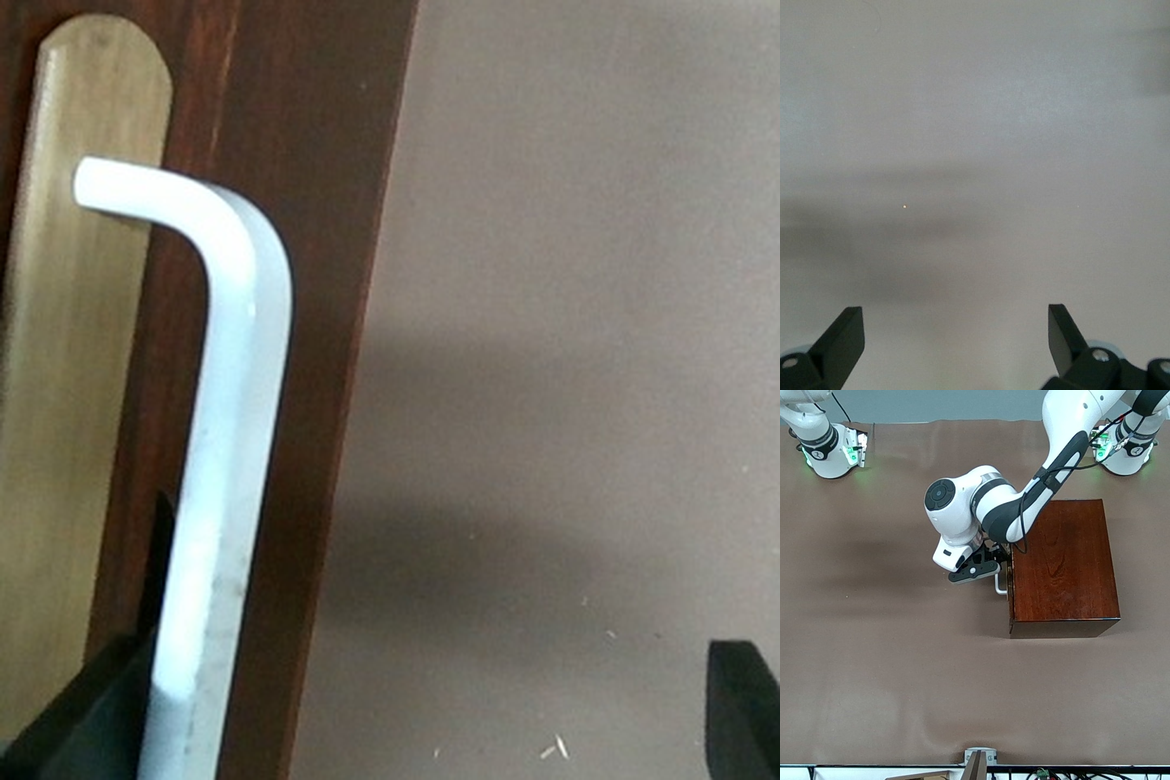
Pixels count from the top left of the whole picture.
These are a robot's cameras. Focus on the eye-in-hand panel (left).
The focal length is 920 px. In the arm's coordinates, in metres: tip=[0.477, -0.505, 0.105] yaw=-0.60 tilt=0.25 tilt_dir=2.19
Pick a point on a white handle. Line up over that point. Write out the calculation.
White handle: at (216, 547)
Spot straight below the gripper: (548, 545)
Error right in the picture ≈ -0.020 m
Error up in the picture ≈ 0.033 m
Picture right, in the arm's axes = (cos(yaw), sin(yaw)) = (cos(-0.60), sin(-0.60)) = (0.825, -0.565)
Picture up, in the arm's axes = (-sin(yaw), cos(yaw)) = (0.565, 0.825)
Move = error right × picture right + error up × picture up = -0.020 × (0.825, -0.565) + 0.033 × (0.565, 0.825) = (0.002, 0.039) m
Target = tip + move = (0.477, -0.505) + (0.002, 0.039) = (0.479, -0.466) m
Distance to move = √(0.002² + 0.039²) = 0.039 m
Lined up already (within 0.02 m)? 0.039 ≥ 0.02, so no
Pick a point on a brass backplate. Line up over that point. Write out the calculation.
Brass backplate: at (65, 450)
Spot straight below the gripper: (548, 545)
Error right in the picture ≈ -0.052 m
Error up in the picture ≈ 0.046 m
Picture right, in the arm's axes = (cos(yaw), sin(yaw)) = (cos(-0.60), sin(-0.60)) = (0.825, -0.565)
Picture up, in the arm's axes = (-sin(yaw), cos(yaw)) = (0.565, 0.825)
Move = error right × picture right + error up × picture up = -0.052 × (0.825, -0.565) + 0.046 × (0.565, 0.825) = (-0.017, 0.067) m
Target = tip + move = (0.477, -0.505) + (-0.017, 0.067) = (0.460, -0.438) m
Distance to move = √((-0.017)² + 0.067²) = 0.069 m
Lined up already (within 0.02 m)? 0.069 ≥ 0.02, so no
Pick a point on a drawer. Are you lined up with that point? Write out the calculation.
Drawer: at (41, 119)
Spot straight below the gripper: (548, 545)
Error right in the picture ≈ -0.045 m
Error up in the picture ≈ 0.096 m
Picture right, in the arm's axes = (cos(yaw), sin(yaw)) = (cos(-0.60), sin(-0.60)) = (0.825, -0.565)
Picture up, in the arm's axes = (-sin(yaw), cos(yaw)) = (0.565, 0.825)
Move = error right × picture right + error up × picture up = -0.045 × (0.825, -0.565) + 0.096 × (0.565, 0.825) = (0.017, 0.105) m
Target = tip + move = (0.477, -0.505) + (0.017, 0.105) = (0.494, -0.400) m
Distance to move = √(0.017² + 0.105²) = 0.106 m
Lined up (within 0.02 m)? 0.106 ≥ 0.02, so no
